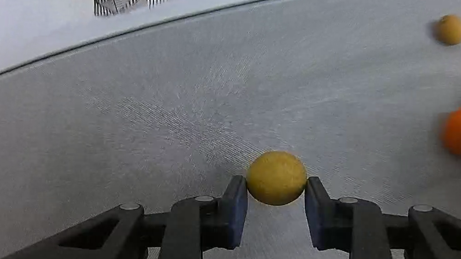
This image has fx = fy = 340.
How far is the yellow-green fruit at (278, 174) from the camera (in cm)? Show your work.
Real size ≈ 2.4 cm
Edges: (264, 202), (289, 153)
Apparent size = √((289 - 264)² + (202 - 153)²) = 55 px
Depth = focal length · real size / apparent size = 340 · 2.4 / 55 = 14.8 cm
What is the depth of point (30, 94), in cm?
23.7
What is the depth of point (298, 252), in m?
0.196
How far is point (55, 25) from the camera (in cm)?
27.3
